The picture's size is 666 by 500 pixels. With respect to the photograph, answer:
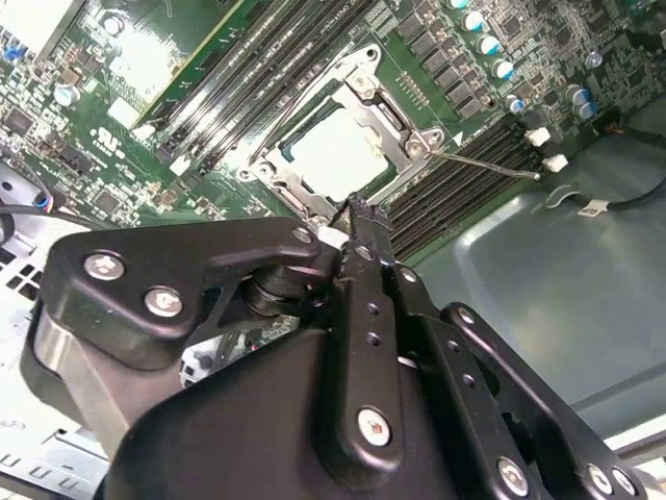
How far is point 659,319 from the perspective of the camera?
153mm

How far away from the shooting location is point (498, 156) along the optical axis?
0.758 ft

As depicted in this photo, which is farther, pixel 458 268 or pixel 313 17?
pixel 458 268

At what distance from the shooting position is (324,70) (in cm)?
20.5

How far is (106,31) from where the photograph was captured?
0.641 ft

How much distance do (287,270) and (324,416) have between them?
4.6 cm

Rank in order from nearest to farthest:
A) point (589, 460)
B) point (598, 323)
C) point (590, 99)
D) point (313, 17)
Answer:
point (589, 460)
point (598, 323)
point (313, 17)
point (590, 99)

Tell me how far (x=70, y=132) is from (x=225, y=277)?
7.46 inches

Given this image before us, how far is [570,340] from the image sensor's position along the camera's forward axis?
0.171m

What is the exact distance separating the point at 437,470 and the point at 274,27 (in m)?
0.194

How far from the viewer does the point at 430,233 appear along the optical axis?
10.19 inches

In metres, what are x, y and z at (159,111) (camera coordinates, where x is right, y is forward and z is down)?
(-0.081, 0.195, -0.065)

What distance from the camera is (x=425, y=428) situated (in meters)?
0.076

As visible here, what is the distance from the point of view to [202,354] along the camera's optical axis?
1.117 feet

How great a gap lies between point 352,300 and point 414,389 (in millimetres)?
22

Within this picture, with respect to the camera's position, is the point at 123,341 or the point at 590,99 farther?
the point at 590,99

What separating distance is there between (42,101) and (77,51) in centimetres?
3.6

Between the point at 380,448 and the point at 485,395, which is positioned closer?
the point at 380,448

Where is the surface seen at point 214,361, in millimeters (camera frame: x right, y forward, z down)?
(-94, 333, 92)

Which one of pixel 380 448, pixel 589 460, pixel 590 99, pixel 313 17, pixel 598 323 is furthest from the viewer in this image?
pixel 590 99

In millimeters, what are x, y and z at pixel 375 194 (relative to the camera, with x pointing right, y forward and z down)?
(26, 243, -32)

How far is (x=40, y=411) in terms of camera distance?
224 millimetres

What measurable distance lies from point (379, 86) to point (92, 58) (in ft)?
0.469
